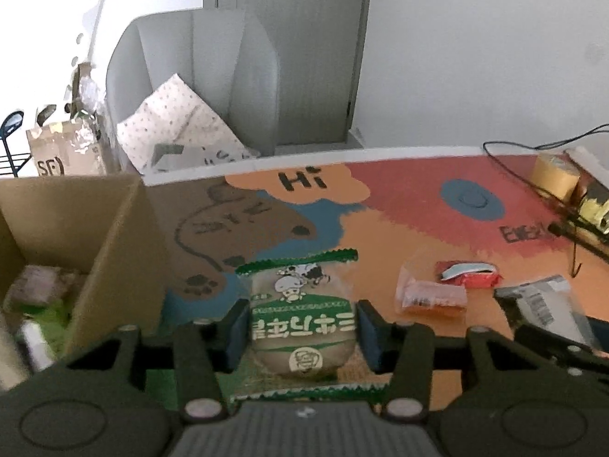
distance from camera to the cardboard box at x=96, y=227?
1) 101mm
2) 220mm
2
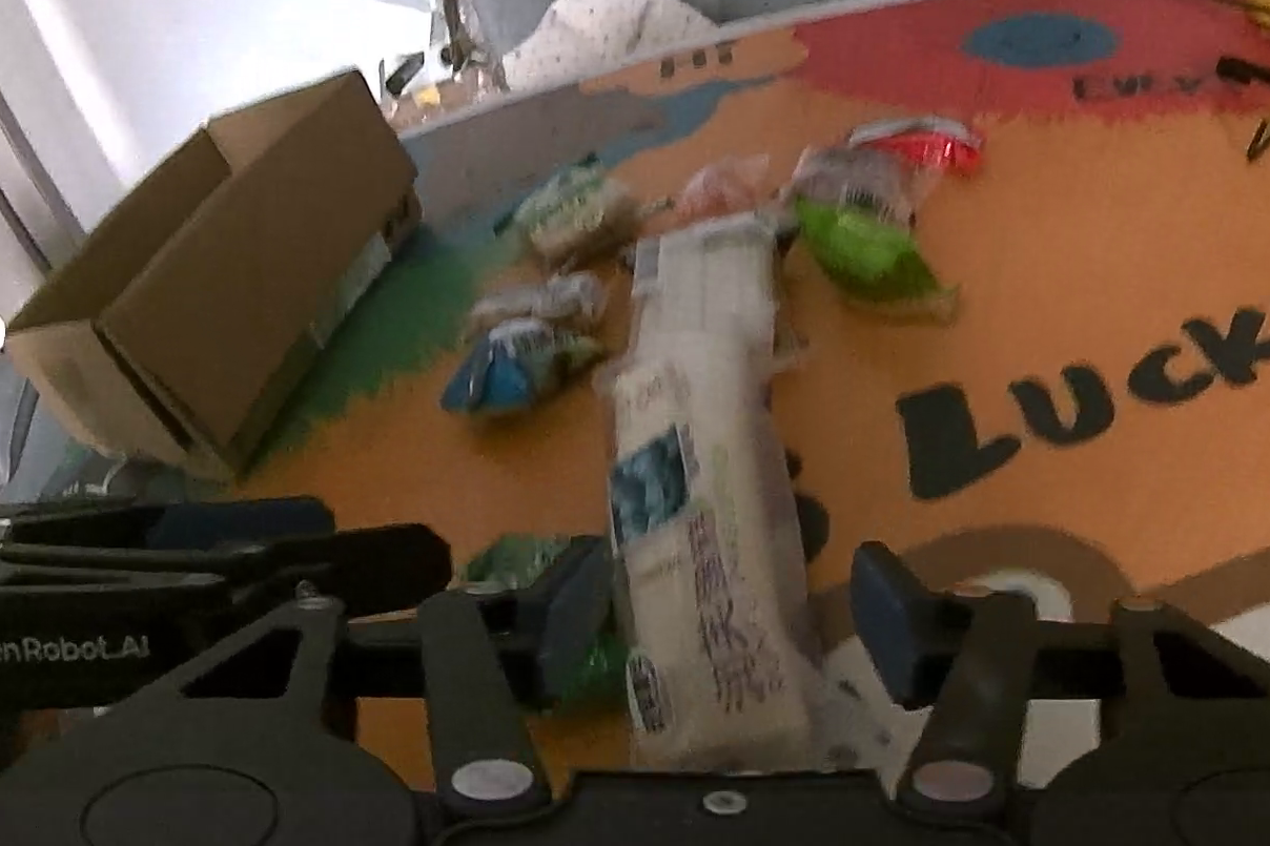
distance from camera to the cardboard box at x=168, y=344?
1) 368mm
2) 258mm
2
